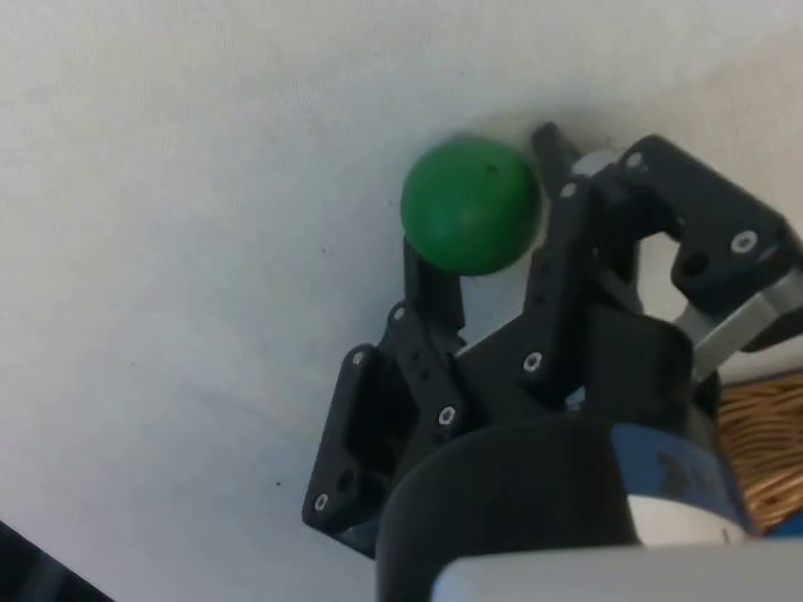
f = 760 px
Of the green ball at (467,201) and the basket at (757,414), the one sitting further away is the basket.
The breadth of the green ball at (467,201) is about 1.7 in.
